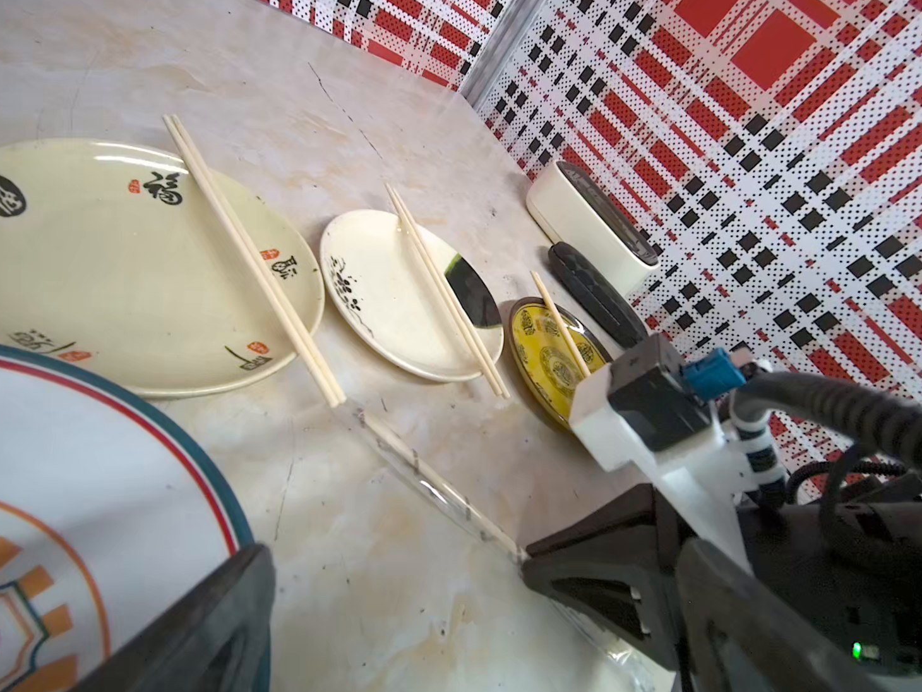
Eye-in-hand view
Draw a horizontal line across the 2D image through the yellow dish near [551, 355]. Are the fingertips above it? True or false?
False.
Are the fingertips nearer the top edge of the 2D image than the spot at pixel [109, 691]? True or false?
True.
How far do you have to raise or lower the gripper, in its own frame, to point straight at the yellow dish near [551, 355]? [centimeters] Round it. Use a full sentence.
The gripper's vertical error to the yellow dish near [551, 355], expressed in its own frame, is 12 cm down.
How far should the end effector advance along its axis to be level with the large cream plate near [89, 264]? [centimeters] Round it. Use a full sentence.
The forward offset of the large cream plate near [89, 264] from the gripper's fingertips along the approach axis is 12 cm.
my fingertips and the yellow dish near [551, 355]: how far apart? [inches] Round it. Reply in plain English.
Straight-line range from the fingertips to the yellow dish near [551, 355]: 12 in.
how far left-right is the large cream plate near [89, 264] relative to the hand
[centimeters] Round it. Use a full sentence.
The TCP must translate sideways to align with the large cream plate near [89, 264], by 17 cm left.
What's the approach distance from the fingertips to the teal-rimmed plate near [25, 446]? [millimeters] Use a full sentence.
To be level with the teal-rimmed plate near [25, 446], the gripper must still advance 45 mm.
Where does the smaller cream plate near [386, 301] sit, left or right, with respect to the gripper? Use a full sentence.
Measured against the claw, the smaller cream plate near [386, 301] lies left.
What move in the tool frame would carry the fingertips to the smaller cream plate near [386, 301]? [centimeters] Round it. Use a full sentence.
In the end effector's own frame, reaching the smaller cream plate near [386, 301] takes a move of 6 cm left, 4 cm down and 21 cm forward.
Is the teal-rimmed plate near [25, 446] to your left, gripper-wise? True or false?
true
